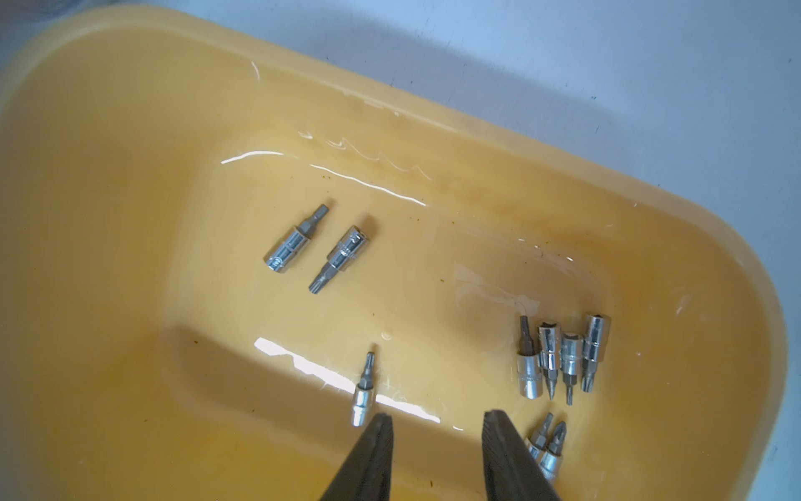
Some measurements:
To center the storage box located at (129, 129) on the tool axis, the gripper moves 11 cm left and 8 cm up.
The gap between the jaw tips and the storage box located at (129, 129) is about 15 cm.
